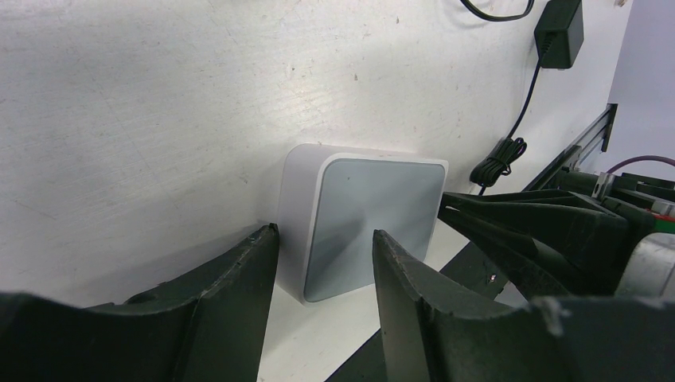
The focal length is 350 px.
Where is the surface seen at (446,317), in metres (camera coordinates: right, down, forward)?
(0.016, 0.018, 0.051)

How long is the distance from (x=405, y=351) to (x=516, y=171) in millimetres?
335

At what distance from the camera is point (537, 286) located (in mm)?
164

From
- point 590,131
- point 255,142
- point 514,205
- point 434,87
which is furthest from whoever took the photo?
point 590,131

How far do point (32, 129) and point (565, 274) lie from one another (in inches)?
7.90

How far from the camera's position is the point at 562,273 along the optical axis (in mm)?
154

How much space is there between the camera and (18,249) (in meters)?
0.09

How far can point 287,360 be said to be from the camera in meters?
0.18

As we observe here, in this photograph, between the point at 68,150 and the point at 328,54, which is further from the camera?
the point at 328,54

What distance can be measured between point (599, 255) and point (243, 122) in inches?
5.75

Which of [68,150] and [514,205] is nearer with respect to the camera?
[68,150]

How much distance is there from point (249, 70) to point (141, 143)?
0.04 meters

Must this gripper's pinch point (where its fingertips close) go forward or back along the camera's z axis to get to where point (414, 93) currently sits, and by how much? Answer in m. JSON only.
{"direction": "forward", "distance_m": 0.048}

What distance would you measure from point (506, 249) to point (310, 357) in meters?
0.12

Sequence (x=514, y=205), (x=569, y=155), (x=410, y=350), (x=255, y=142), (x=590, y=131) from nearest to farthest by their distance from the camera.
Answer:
1. (x=410, y=350)
2. (x=255, y=142)
3. (x=514, y=205)
4. (x=569, y=155)
5. (x=590, y=131)

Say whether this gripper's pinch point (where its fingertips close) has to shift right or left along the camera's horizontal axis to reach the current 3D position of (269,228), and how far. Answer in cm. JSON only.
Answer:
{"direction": "left", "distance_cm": 2.2}

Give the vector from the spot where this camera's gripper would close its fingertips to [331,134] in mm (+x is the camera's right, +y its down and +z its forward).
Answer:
(3, -45, 12)

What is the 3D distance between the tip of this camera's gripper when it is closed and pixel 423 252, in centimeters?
8.7

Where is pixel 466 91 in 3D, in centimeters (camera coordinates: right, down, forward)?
(9.2, -7.2, 24.0)

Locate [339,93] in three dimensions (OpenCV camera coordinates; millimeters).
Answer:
(2, -47, 158)

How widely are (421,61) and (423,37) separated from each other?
0.01m

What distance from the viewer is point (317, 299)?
0.499ft

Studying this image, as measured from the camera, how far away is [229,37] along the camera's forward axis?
0.12 m

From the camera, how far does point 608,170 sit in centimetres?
67.4

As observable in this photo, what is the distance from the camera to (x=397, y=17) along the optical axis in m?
0.17

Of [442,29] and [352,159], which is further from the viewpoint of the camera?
[442,29]

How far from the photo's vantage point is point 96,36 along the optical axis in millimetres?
92
